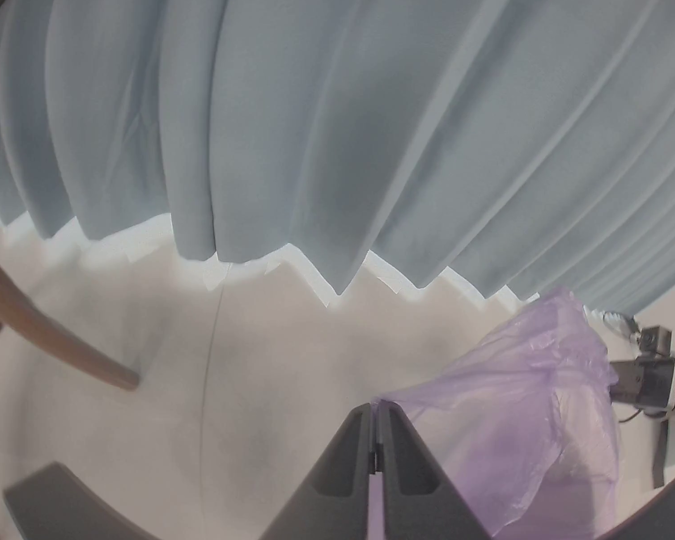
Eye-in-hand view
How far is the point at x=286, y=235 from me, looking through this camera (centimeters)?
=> approximately 40.4 cm
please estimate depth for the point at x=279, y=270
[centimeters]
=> approximately 42.3 cm
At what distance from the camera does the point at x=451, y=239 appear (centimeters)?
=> approximately 37.1 cm
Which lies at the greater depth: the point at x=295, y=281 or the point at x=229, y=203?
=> the point at x=295, y=281
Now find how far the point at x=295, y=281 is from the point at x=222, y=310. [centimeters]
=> approximately 13.3 cm
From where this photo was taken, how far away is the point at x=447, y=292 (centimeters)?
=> approximately 52.5 cm
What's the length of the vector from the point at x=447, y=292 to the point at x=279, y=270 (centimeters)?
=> approximately 39.4 cm
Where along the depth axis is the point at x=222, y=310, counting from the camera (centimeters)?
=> approximately 34.3 cm
